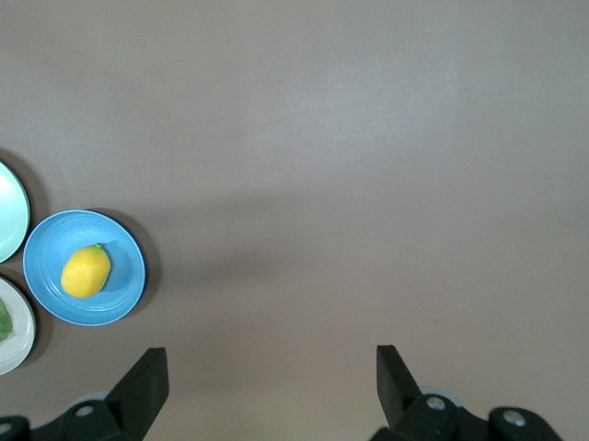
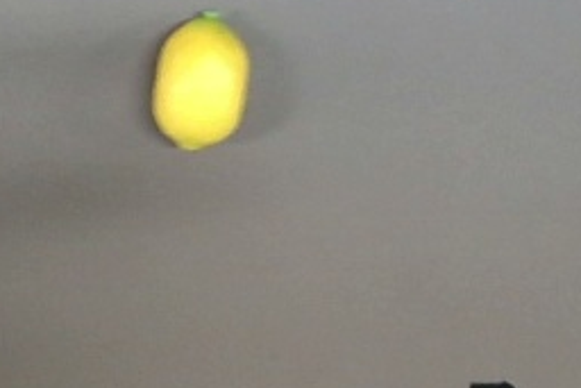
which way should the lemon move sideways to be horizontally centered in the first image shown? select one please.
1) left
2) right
2) right
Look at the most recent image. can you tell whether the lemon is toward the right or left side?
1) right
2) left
2) left
